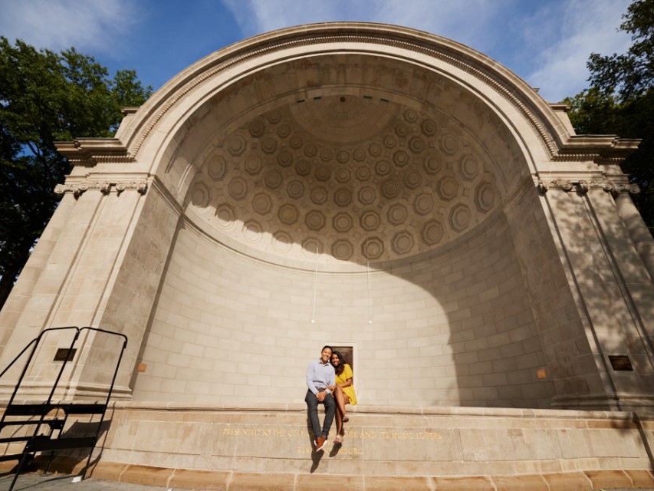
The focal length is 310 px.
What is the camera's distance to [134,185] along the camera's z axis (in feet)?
31.5

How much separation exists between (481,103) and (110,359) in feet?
45.4

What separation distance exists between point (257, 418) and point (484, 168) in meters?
11.4

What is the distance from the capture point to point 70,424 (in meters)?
6.36

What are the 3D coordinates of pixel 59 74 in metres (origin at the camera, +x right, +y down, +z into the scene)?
(-13.20, -8.49, 15.53)

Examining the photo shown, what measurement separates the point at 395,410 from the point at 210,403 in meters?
3.33

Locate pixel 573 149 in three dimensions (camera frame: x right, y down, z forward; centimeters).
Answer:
(750, -290, 900)

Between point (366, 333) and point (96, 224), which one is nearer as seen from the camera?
point (96, 224)

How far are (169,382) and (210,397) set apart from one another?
162cm

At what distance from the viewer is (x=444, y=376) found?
11.4 m

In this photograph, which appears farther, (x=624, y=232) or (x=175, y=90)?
(x=175, y=90)

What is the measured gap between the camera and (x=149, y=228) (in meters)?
9.62

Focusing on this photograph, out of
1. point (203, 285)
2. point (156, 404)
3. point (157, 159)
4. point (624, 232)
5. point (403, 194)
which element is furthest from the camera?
point (403, 194)

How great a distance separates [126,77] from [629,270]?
23887mm

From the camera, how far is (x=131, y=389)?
8.72m

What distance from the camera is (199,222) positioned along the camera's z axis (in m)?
12.3

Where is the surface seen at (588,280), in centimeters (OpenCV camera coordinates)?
(660, 87, 748)

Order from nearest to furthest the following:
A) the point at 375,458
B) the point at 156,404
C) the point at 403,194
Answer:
the point at 375,458 < the point at 156,404 < the point at 403,194

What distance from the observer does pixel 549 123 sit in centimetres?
954

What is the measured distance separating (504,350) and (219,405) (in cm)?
897

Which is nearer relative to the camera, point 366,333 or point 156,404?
point 156,404

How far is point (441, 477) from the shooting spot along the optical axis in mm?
4762

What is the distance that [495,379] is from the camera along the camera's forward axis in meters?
9.96
